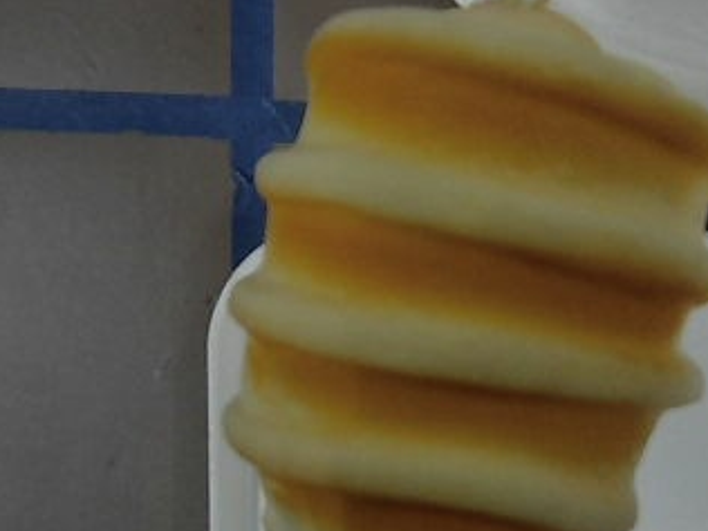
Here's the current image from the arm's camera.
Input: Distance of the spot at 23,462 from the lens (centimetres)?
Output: 27.2 centimetres.
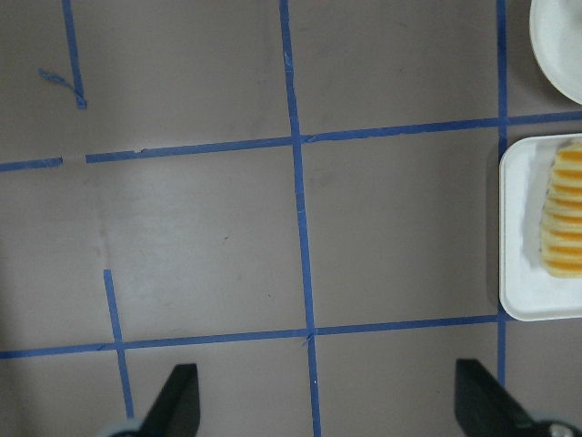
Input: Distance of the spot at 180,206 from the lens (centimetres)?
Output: 50.4 centimetres.
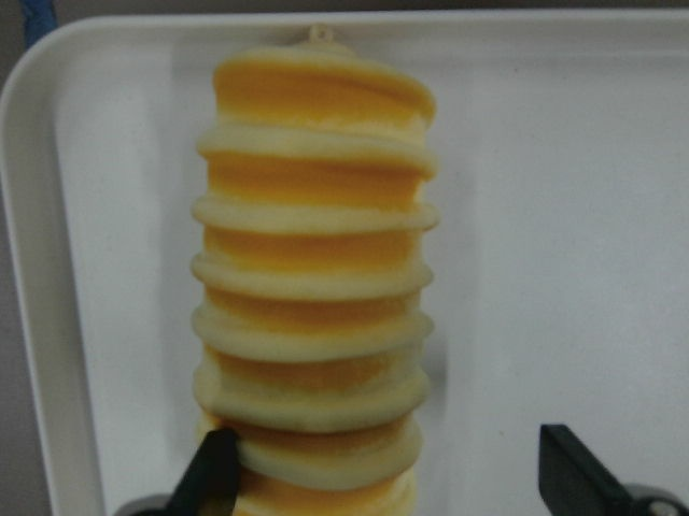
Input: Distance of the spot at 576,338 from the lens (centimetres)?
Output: 16.6 centimetres.
